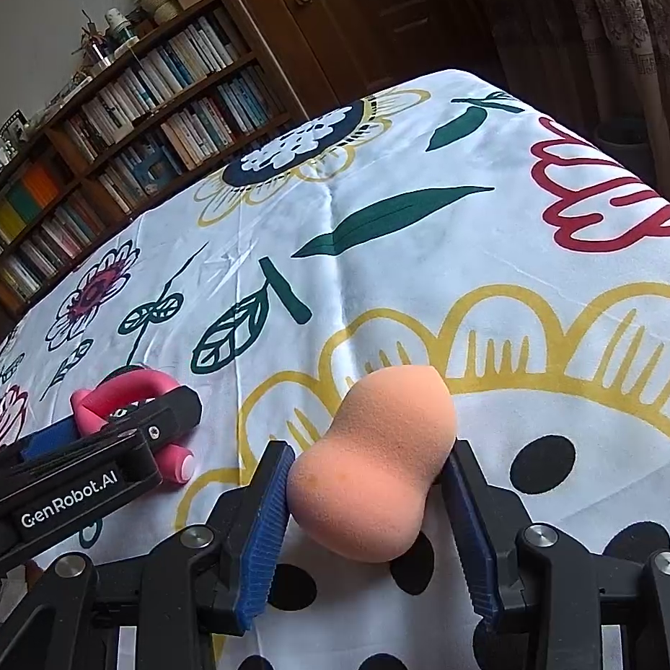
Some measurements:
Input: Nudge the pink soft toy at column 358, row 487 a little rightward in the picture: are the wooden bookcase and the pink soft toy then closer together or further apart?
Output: Further apart.
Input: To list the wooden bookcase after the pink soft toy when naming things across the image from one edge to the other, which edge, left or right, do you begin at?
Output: Right.
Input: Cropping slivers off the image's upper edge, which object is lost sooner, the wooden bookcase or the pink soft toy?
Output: The wooden bookcase.
